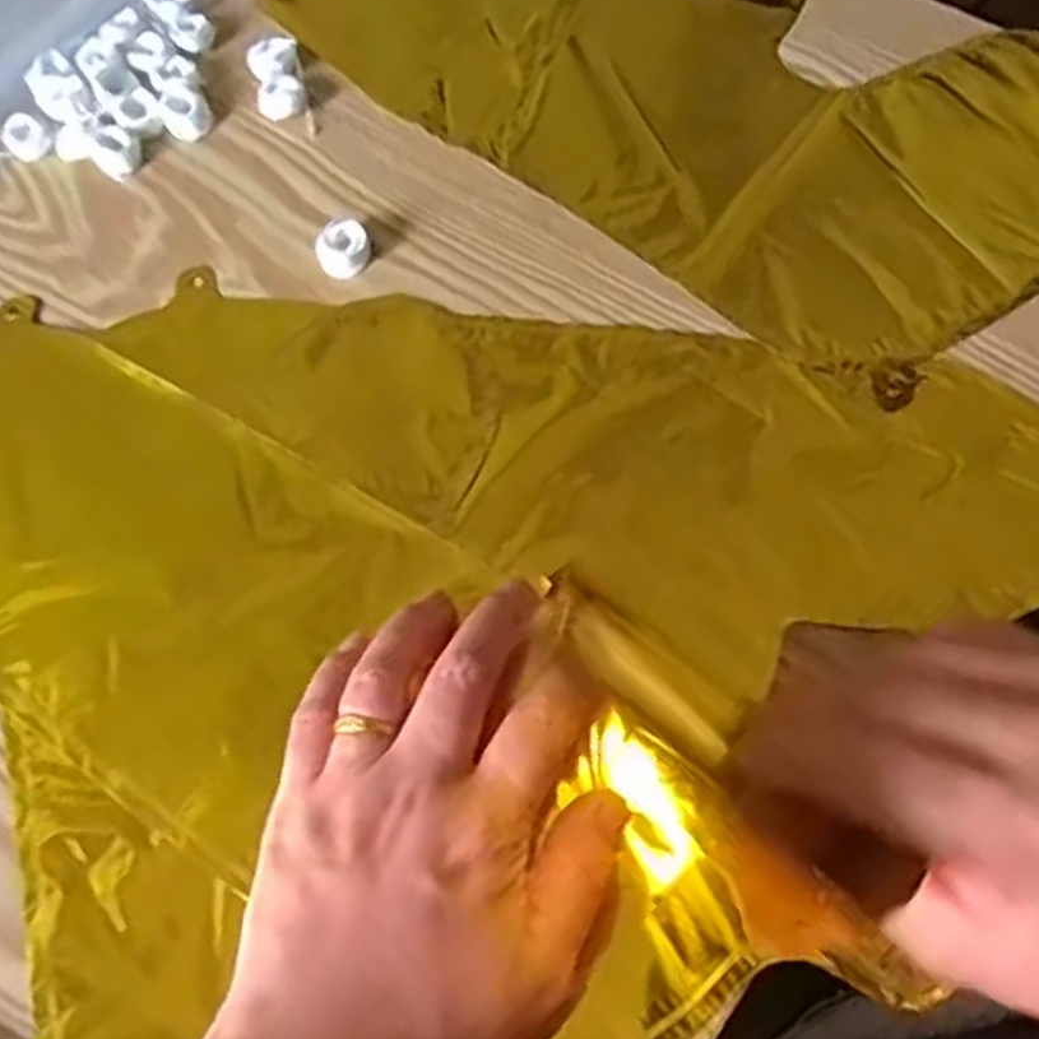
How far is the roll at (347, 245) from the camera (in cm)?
40.6
